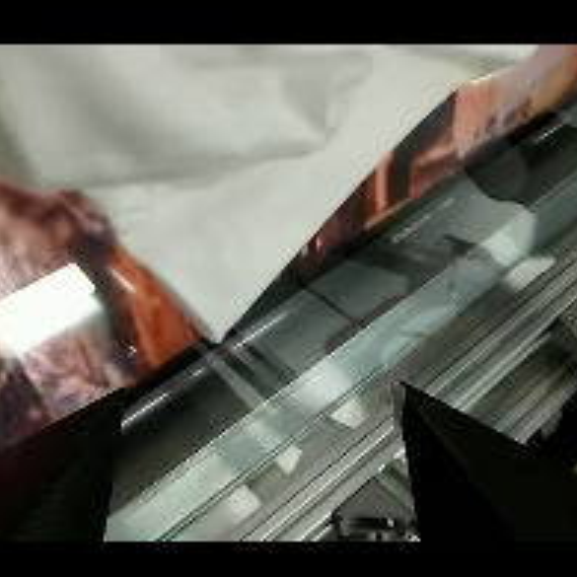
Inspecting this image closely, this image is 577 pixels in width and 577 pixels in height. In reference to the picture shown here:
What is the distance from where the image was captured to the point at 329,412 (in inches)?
14.16

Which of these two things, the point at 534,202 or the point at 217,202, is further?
the point at 534,202

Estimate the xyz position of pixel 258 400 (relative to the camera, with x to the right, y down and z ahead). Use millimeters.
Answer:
(-13, 50, 315)

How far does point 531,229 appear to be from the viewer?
16.23 inches

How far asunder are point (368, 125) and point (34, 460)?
0.230 m

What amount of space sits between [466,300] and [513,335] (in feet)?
0.236

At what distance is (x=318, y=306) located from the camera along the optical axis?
1.103ft

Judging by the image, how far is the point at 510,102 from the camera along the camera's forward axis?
14.44 inches

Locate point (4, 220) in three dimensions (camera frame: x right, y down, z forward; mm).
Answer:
(-85, -20, 209)

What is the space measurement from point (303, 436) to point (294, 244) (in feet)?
0.369

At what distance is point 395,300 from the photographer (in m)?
0.355

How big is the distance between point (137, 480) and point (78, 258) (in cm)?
10.4

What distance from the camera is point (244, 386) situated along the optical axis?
312 mm

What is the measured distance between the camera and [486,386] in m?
0.459

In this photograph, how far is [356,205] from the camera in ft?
1.057

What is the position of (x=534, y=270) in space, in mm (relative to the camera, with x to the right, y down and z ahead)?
(152, -11, 449)

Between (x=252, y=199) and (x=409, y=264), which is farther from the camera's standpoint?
(x=409, y=264)

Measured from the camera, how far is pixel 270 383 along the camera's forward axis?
12.55 inches

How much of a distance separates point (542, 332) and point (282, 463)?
0.702ft

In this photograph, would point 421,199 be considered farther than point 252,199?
Yes

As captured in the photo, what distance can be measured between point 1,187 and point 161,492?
151 mm
